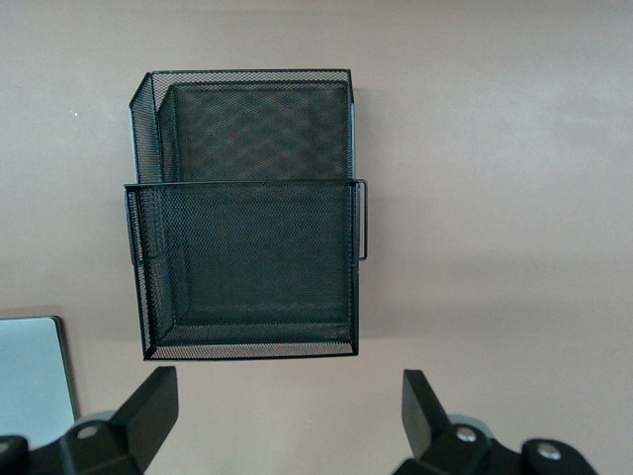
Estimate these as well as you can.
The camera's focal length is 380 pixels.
Is the distance from the camera to the point at 224,437 smaller than the distance from the camera to the point at 252,15?

No

Any idea how far the point at 490,301 is from the point at 224,437?

48 centimetres

Would you say the point at 21,407 sits under 100 centimetres away from the camera?

Yes

What is the depth value of the point at 31,276?

57 centimetres

Say how far the point at 21,407 is from the point at 548,372.

84 centimetres

What is the direct line distance between the point at 252,15 and the point at 544,206?

50 centimetres

